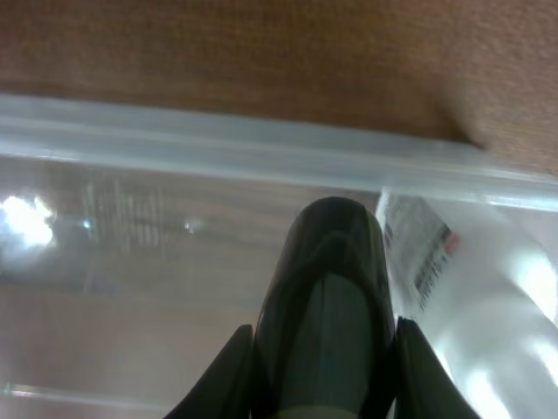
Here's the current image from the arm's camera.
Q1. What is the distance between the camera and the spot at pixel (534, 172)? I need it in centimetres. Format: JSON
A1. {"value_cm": 18.5}

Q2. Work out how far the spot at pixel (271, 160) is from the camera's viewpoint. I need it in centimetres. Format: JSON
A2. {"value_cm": 19.2}

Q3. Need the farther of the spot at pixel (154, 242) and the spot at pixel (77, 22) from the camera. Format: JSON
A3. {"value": "spot at pixel (154, 242)"}

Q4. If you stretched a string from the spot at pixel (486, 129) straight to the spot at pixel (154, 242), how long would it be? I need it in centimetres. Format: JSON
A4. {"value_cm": 18.5}

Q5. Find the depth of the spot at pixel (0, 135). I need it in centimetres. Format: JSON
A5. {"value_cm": 20.0}

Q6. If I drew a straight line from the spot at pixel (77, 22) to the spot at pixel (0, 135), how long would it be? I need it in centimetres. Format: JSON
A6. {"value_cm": 7.3}

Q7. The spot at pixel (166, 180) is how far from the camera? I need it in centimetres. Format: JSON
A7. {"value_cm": 20.1}

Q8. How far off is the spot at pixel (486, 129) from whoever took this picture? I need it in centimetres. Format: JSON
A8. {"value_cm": 17.8}

